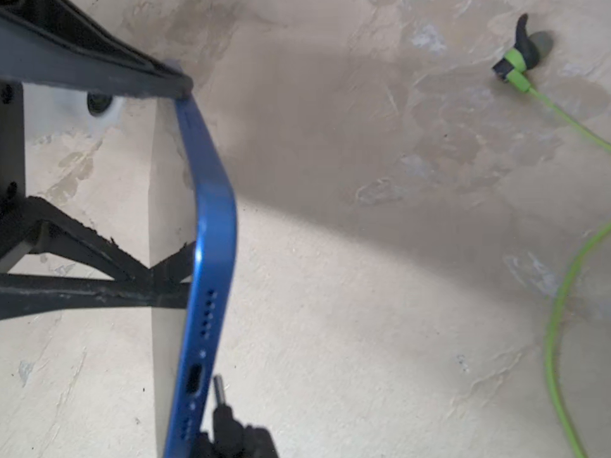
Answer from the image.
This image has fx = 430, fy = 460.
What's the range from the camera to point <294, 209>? It's 0.259 m away.
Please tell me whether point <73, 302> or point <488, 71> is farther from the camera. Point <488, 71> is the more distant one.
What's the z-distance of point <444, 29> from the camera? The camera is 0.259 m from point <444, 29>.
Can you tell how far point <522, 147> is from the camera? That's 0.227 m.
